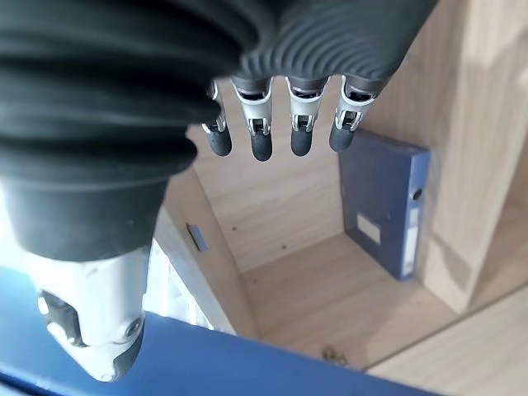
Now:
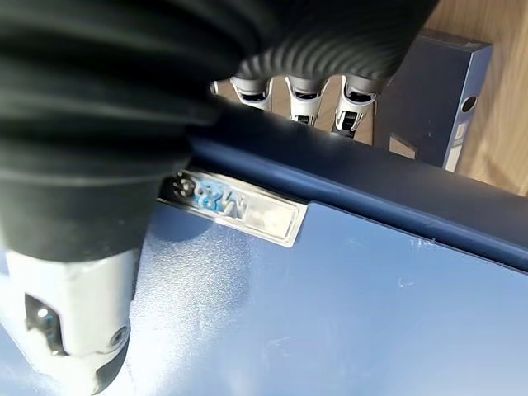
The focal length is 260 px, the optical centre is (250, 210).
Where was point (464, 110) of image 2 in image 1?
[414, 199]
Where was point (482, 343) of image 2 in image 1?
out of view
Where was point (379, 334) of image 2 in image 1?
out of view
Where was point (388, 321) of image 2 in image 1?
out of view
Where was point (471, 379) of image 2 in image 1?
out of view
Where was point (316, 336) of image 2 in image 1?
out of view
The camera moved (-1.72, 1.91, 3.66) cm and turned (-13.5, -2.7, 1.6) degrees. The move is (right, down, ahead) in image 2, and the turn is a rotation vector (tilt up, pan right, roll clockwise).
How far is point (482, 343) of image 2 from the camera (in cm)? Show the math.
In image 1: out of view, so can't triangulate
Depth ≈ 10.8 cm
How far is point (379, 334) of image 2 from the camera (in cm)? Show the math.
In image 1: out of view, so can't triangulate
Depth ≈ 11.6 cm
